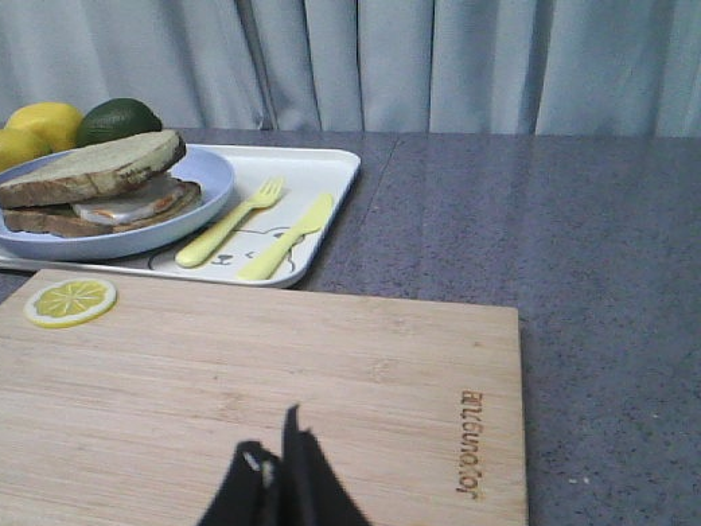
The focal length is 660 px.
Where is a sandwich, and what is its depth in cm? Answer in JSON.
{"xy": [113, 187], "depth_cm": 48.8}
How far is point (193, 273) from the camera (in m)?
0.489
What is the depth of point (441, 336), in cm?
37.8
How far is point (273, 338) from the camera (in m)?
0.389
